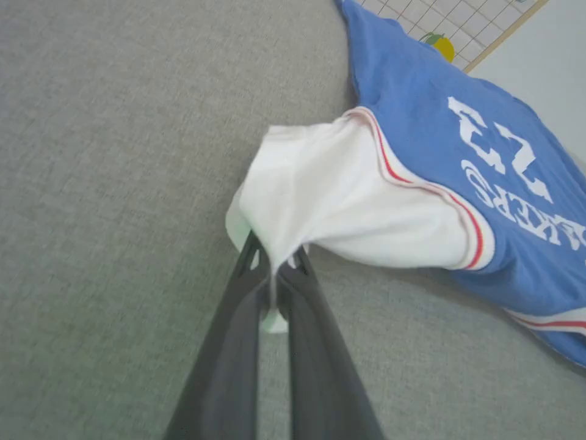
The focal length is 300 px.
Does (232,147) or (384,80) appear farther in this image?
(384,80)

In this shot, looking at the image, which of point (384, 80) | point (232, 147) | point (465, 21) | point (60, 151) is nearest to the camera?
point (60, 151)

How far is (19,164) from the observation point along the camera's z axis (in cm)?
10.9

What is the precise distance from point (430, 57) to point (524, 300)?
25.2 cm

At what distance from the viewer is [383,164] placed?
160 millimetres

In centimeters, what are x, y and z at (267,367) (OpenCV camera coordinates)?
(-1.0, 5.9, 12.1)

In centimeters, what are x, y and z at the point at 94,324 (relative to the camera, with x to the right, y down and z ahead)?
(-7.3, 3.9, 10.4)

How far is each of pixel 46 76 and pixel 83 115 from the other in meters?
0.029

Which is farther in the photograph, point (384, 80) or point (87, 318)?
point (384, 80)

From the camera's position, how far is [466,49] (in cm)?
79.5

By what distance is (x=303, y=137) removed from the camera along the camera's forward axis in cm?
14.3

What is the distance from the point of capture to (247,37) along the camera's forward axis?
19.7cm

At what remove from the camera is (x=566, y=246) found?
0.831 ft

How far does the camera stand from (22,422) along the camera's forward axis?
8.8cm

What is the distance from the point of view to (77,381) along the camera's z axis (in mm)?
97

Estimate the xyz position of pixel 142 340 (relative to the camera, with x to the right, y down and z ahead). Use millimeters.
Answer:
(-57, 46, 109)

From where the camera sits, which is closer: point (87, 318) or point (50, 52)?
point (87, 318)

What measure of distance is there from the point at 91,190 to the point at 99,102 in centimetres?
4.8

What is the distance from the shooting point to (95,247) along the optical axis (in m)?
0.111

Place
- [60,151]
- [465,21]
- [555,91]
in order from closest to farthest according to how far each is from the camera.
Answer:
[60,151] < [465,21] < [555,91]

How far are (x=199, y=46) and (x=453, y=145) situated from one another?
203 mm

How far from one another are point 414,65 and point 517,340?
23.6 cm

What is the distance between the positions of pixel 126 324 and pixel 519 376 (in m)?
0.223
